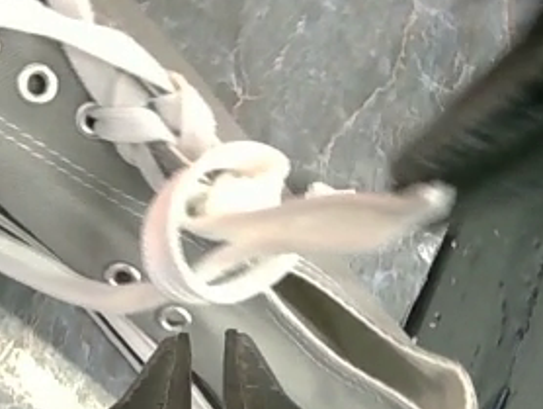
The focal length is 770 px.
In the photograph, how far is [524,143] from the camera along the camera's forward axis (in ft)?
0.344

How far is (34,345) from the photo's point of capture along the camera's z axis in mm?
210

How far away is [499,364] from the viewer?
1.159 feet

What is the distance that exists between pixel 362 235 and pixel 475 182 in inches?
0.80

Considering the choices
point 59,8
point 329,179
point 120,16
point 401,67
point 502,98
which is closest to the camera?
point 502,98

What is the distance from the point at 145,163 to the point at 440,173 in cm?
8.2

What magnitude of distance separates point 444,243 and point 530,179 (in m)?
0.242

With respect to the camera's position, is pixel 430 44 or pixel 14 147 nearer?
pixel 14 147

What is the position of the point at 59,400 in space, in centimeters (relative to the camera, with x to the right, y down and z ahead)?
(-6.0, 5.6, 21.2)

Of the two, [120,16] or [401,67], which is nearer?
[120,16]

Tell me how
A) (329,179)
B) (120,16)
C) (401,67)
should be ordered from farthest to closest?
(401,67)
(329,179)
(120,16)

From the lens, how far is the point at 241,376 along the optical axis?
12.0 cm

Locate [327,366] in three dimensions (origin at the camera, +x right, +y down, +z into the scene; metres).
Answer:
(0.015, 0.043, 0.204)

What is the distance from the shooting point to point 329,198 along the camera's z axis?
5.25 inches

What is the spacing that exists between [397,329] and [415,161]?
0.115 meters

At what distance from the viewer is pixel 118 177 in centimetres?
18.5

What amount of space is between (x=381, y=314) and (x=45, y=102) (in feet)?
0.366

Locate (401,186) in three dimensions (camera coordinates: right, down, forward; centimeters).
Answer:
(2.0, -0.3, 12.1)

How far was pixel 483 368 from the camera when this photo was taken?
0.345 m

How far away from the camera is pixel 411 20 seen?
356mm

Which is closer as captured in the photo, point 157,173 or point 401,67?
point 157,173

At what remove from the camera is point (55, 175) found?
176 mm

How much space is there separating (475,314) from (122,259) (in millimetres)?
212
